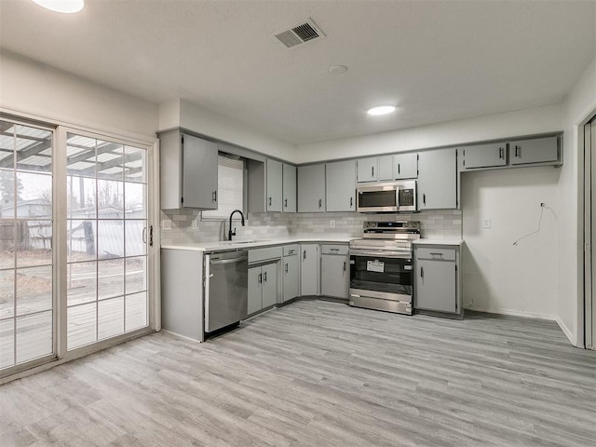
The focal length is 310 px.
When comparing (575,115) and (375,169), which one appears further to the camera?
(375,169)

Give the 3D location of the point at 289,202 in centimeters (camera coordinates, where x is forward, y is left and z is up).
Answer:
(501, 14, 34)

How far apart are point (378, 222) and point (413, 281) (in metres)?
1.06

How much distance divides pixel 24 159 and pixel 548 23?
388 cm

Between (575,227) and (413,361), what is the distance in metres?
2.00

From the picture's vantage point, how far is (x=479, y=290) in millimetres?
4086

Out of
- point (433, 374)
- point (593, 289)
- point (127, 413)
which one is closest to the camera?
point (127, 413)

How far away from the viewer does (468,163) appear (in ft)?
12.8

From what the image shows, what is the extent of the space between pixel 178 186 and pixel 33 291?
148 cm

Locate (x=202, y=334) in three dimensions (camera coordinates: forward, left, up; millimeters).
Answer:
(3055, 935, -1090)

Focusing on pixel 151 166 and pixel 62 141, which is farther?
pixel 151 166

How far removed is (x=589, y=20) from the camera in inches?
77.9

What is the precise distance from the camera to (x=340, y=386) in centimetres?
223

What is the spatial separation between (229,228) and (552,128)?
13.0ft

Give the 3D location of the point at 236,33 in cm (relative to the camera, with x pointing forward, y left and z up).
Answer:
(211, 42, 129)

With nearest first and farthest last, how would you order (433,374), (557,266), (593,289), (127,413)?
(127,413) < (433,374) < (593,289) < (557,266)

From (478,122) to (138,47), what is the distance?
3.66m

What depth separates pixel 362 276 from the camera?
14.0 ft

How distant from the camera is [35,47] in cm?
226

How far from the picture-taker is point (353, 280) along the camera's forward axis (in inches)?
171

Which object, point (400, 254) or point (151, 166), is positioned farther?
point (400, 254)

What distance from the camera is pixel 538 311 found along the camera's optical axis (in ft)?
12.4

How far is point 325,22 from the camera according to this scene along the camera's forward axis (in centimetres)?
200
